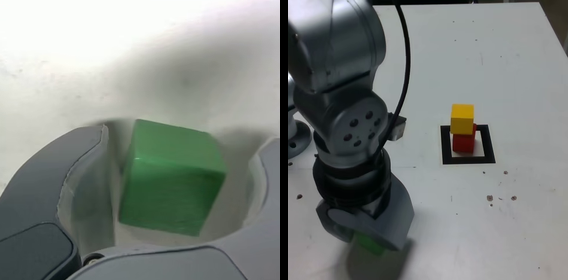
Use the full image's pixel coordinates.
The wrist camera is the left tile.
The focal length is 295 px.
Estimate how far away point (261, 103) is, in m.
0.146
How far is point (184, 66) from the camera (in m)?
0.141
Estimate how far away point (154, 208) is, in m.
0.132
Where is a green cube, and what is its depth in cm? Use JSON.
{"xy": [171, 179], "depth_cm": 12.4}
